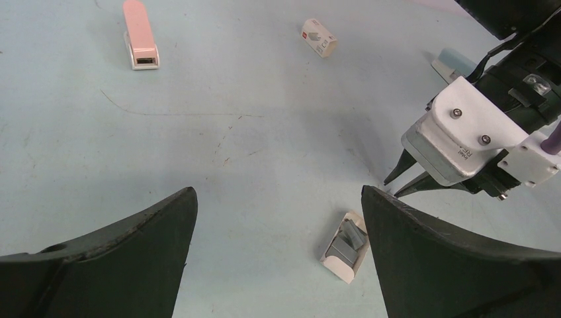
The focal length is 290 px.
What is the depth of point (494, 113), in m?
0.15
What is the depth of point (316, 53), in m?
0.43
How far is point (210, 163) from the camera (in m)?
0.28
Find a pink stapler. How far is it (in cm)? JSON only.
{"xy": [139, 39], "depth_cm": 28.7}
